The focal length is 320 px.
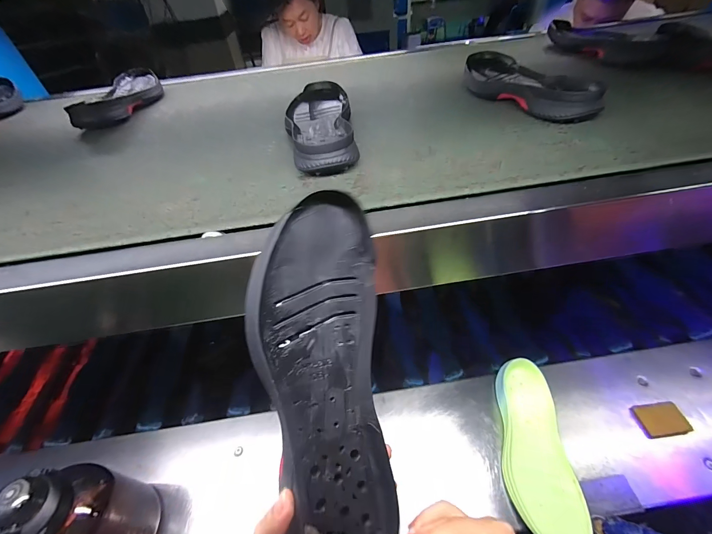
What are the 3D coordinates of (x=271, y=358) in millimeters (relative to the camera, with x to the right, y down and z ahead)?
(-67, 72, 249)

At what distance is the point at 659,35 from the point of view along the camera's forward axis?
2.172 feet

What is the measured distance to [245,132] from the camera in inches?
22.66

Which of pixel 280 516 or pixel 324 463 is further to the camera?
pixel 324 463

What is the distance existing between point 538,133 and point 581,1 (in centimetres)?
105.9

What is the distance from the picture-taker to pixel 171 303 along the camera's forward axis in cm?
58.2

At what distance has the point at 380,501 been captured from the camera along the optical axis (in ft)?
0.855

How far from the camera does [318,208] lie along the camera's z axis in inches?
11.27

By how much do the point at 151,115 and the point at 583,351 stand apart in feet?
3.621

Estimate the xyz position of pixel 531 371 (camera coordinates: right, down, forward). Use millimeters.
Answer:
(326, 193, 585)

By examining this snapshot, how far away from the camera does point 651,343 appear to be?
0.725 metres

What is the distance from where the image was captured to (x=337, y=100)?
592mm

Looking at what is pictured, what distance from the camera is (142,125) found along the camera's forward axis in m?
0.659

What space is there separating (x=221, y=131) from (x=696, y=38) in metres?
0.951

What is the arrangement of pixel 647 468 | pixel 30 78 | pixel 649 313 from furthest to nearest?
pixel 30 78
pixel 649 313
pixel 647 468

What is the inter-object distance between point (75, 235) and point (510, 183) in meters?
0.536

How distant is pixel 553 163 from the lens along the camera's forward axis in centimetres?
41.0

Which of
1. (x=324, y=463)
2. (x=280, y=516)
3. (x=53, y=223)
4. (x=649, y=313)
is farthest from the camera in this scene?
(x=649, y=313)

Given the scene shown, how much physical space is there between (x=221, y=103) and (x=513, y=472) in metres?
0.911

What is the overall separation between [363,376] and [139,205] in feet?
1.221

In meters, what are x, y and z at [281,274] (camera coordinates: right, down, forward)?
(-0.062, 0.006, 0.264)

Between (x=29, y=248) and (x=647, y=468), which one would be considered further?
(x=647, y=468)

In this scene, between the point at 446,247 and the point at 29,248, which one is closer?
the point at 29,248
